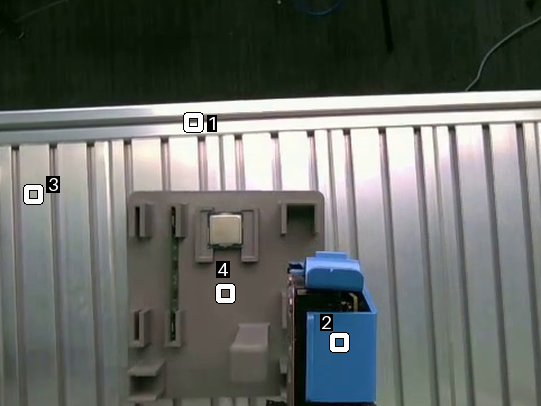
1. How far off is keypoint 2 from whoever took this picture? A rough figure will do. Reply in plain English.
That's 12 centimeters.
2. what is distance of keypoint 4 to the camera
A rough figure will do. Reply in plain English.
46 centimeters from the camera.
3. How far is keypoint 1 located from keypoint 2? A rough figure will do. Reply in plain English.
Estimated: 40 centimeters.
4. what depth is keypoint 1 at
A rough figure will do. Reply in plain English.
Its depth is about 49 centimeters.
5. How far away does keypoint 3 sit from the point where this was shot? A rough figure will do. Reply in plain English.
About 48 centimeters.
